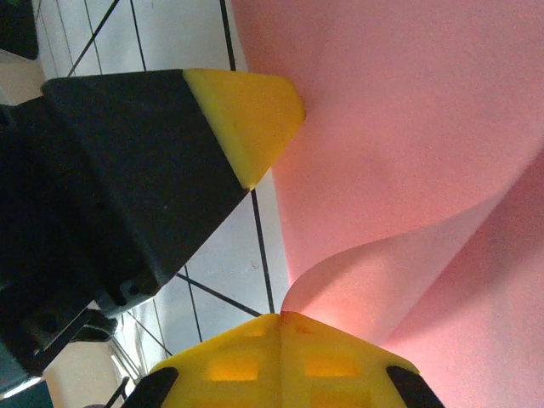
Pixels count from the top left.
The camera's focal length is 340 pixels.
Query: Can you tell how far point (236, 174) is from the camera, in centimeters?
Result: 9.1 centimeters
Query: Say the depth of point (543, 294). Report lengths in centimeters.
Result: 7.7 centimeters
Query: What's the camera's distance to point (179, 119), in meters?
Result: 0.085 meters
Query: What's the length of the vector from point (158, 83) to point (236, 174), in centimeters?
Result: 3.0 centimeters
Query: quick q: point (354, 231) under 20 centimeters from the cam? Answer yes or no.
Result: Yes
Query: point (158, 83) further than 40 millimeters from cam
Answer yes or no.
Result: Yes
